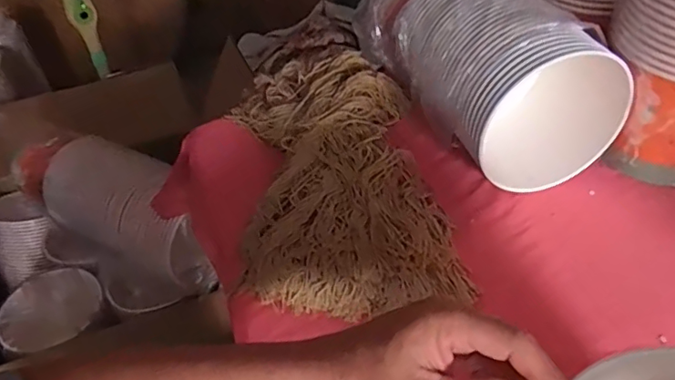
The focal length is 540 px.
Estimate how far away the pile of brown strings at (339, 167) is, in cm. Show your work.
Opposite edges: (347, 48), (347, 322)
Actual size ≈ 30.5 cm
Apparent size = 322 − 48 = 274 px
Depth = focal length × actual size / apparent size = 540 × 30.5 / 274 = 60.1 cm
